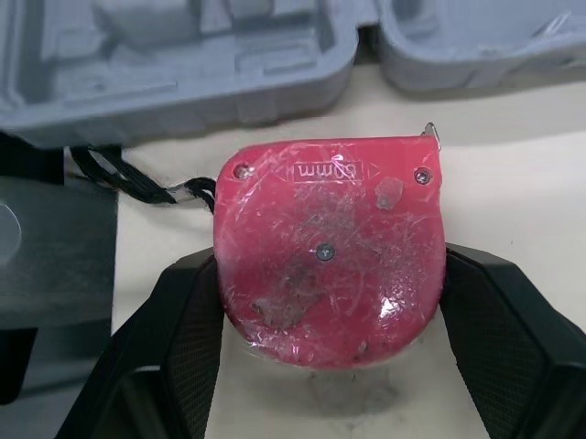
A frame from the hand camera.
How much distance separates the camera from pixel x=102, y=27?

0.125 meters.

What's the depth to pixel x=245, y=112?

0.111 meters.

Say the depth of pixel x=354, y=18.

0.111 meters.

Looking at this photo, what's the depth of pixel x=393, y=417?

0.093 meters.

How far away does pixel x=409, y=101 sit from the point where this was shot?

0.121 meters.

